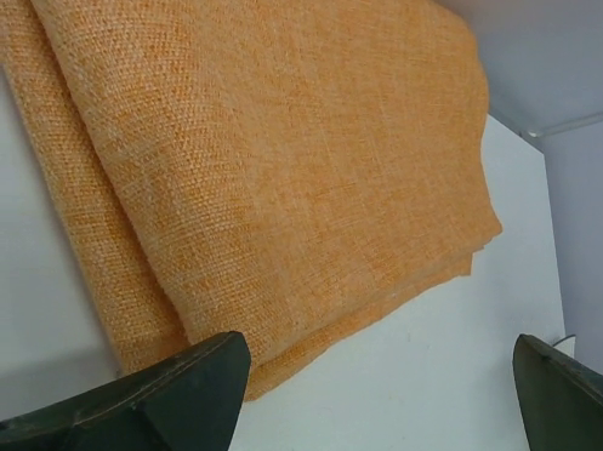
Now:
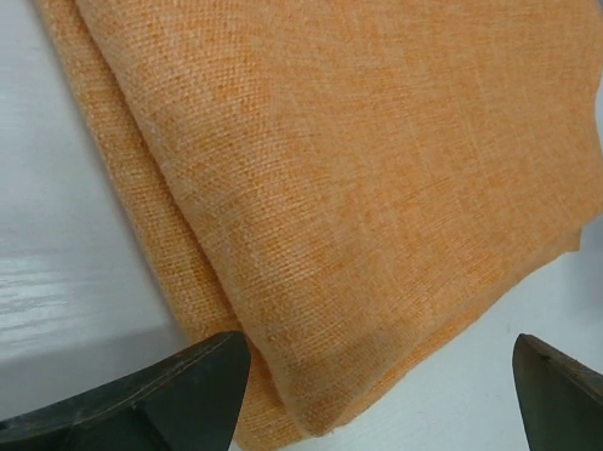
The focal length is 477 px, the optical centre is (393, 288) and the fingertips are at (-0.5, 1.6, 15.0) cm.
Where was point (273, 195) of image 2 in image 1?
[198, 150]
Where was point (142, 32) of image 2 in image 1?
out of view
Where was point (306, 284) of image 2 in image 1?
[226, 234]
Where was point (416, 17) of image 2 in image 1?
[328, 42]
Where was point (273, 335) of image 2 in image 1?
[191, 281]
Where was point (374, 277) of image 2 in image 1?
[288, 250]
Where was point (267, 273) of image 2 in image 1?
[188, 220]
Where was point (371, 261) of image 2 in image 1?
[285, 236]
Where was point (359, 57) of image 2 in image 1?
[278, 62]
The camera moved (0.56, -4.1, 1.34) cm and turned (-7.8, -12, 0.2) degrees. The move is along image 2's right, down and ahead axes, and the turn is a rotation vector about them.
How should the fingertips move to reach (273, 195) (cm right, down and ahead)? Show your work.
In image 1: (198, 150)
Lens distortion: small
With the camera's turn undone = (198, 150) rotated by (7.8, 12, -0.2) degrees = (300, 88)
Disparity in y = 88 - 195 = -107 px
Pixels from centre = 88 - 288 = -200 px
Depth = (focal length * move down - pixels from centre * move ahead) / disparity = (477 * (-4.1) - (-200) * 1.34) / (-107) = (-1955.7 - (-268)) / (-107) = -1687.7 / (-107) = 15.8 cm
Right of the camera = (x - centre x) * depth / focal length = (273 - 393) * 15.8 / 477 = -4.0 cm
Down from the camera = (y - centre y) * depth / focal length = (195 - 288) * 15.8 / 477 = -3.1 cm
From the fingertips = (right, down, depth) - fingertips = (-4.0, -3.1, 15.8) - (-0.5, 1.6, 15.0) = (-3.5, -4.7, 0.8) cm
Between the fingers? no
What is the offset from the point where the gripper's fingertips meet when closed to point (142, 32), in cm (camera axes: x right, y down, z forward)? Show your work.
In image 1: out of view, so can't triangulate
Estimated depth: about 13.9 cm
Right of the camera: about -7.4 cm
Down from the camera: about -7.6 cm
From the fingertips = (right, down, depth) - fingertips = (-7.4, -7.6, 13.9) - (-0.5, 1.6, 15.0) = (-6.9, -9.2, -1.1) cm
Between the fingers? no
